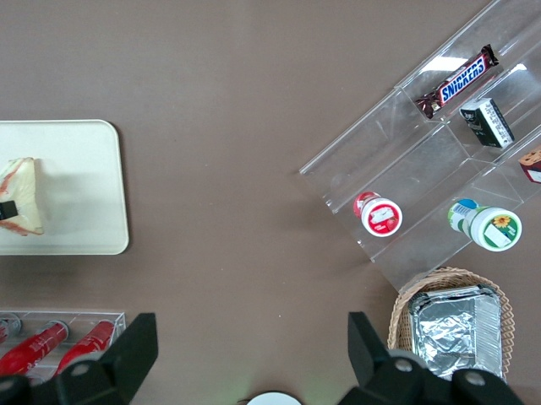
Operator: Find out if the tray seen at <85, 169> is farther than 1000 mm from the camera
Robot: No
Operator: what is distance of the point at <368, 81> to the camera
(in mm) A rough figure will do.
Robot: 565 mm.
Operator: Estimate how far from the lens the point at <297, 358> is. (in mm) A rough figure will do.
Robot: 679 mm or so.
